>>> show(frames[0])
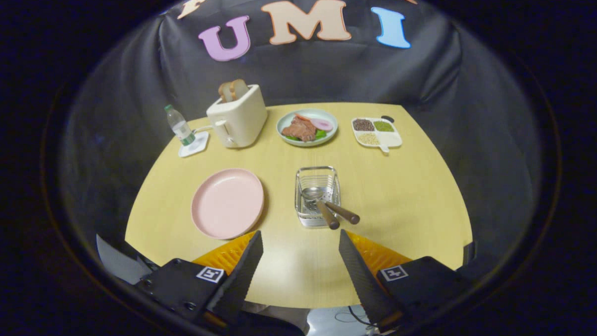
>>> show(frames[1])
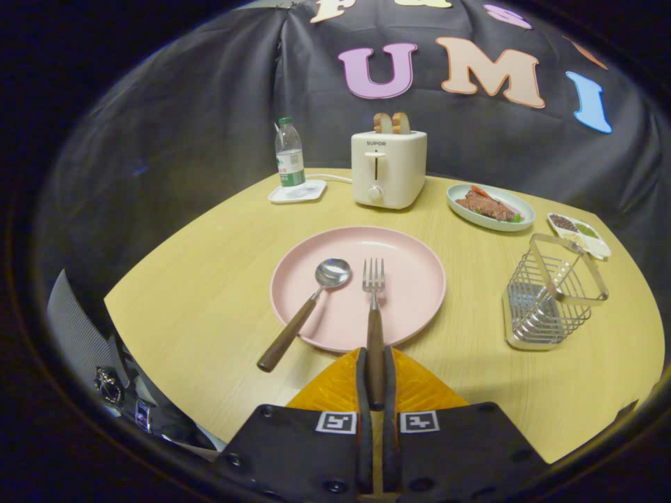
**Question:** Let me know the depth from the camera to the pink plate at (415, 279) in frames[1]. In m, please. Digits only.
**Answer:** 0.279

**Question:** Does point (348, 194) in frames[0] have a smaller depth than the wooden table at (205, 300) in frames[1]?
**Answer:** No

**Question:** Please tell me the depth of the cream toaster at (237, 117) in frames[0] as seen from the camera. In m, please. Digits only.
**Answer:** 0.431

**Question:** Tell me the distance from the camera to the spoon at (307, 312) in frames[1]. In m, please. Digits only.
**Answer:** 0.221

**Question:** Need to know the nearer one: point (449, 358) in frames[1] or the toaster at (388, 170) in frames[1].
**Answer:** point (449, 358) in frames[1]

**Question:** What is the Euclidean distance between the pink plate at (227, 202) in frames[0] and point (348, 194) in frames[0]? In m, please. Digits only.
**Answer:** 0.309

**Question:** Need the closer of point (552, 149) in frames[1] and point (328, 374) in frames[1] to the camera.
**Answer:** point (328, 374) in frames[1]

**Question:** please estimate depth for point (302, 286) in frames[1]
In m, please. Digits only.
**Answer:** 0.297

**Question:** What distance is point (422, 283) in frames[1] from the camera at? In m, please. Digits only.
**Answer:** 0.270

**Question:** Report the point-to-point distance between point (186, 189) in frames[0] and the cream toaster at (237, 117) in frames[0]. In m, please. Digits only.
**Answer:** 0.314

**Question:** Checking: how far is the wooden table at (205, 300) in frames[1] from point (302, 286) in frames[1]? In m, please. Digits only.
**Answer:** 0.163

